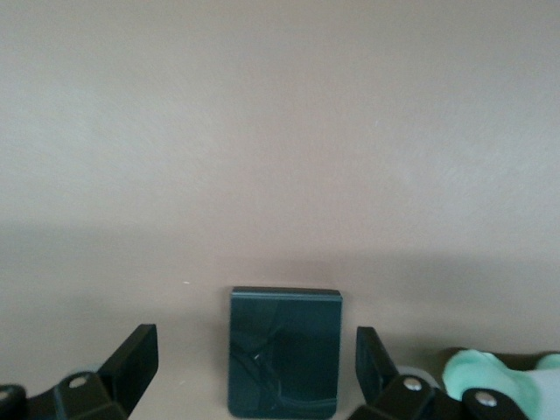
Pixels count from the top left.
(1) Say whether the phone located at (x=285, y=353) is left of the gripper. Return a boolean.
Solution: false
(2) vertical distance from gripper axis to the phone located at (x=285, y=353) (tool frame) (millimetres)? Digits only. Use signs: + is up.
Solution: -38
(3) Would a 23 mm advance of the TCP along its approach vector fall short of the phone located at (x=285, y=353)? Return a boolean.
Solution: true
